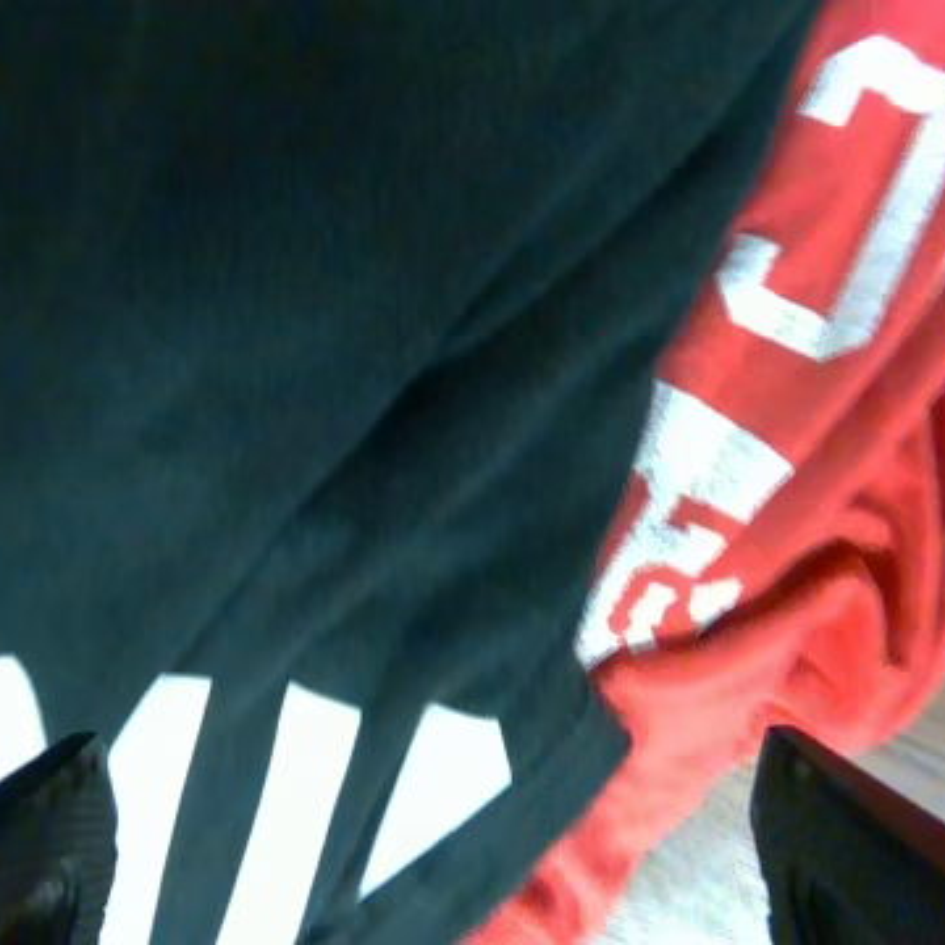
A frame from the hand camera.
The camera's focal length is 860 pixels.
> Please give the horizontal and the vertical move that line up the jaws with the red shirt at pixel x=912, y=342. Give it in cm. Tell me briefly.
Shift 8.3 cm right and 2.8 cm up.
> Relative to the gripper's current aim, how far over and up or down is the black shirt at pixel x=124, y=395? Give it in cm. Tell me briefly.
Shift 5.0 cm left and 2.4 cm up.
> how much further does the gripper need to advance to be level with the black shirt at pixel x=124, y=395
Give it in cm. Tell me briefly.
Estimated 5.7 cm.
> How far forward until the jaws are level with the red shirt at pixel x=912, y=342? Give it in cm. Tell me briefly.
7.3 cm ahead.
